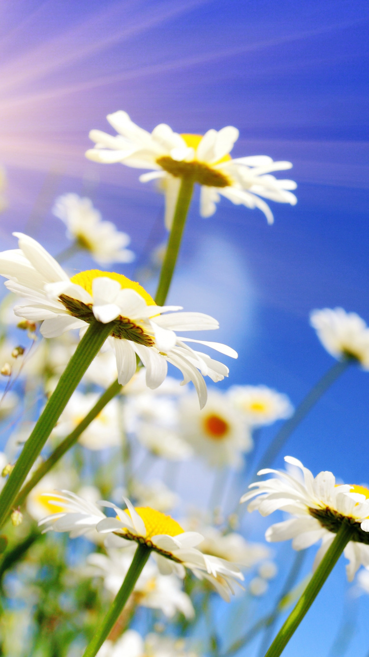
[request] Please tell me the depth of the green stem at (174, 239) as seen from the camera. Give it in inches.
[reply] 7.0 inches
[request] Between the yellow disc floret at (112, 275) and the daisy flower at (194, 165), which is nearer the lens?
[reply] the yellow disc floret
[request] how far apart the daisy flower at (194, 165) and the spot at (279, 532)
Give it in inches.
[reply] 3.6 inches
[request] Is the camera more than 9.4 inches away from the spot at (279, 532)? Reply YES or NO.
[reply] NO
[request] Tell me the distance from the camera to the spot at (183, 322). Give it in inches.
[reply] 5.1 inches
